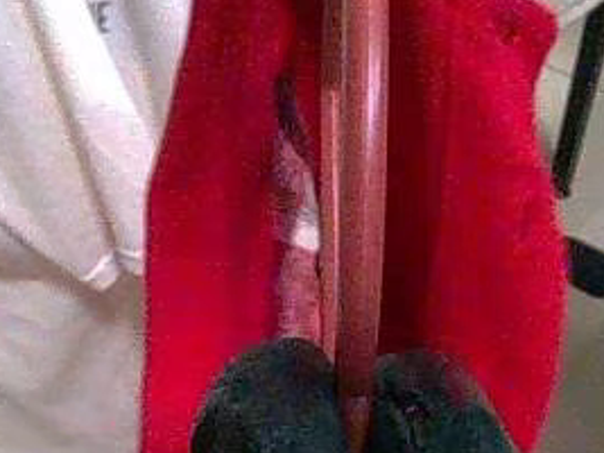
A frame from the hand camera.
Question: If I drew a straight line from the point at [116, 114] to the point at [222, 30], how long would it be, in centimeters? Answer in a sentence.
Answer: Taking depth into account, the point at [116, 114] and the point at [222, 30] are 28.1 cm apart.

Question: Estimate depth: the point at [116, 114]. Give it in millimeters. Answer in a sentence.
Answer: The point at [116, 114] lies at roughly 415 mm from the camera.

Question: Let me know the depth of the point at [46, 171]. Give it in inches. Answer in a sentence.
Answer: The camera sees the point at [46, 171] at a depth of 17.3 in.

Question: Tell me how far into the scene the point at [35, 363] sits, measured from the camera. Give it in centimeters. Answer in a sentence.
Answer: Seen from the camera, the point at [35, 363] lies at a depth of 59.3 cm.

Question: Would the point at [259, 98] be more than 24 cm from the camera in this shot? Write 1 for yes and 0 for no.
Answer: 0

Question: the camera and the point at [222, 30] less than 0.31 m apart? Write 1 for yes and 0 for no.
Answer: 1

